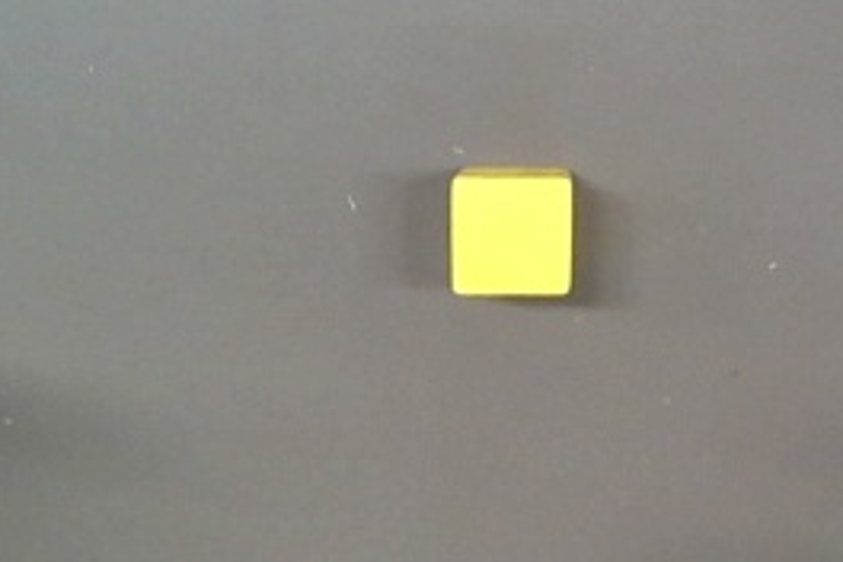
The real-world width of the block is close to 5.2 cm.
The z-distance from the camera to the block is 51.4 cm.
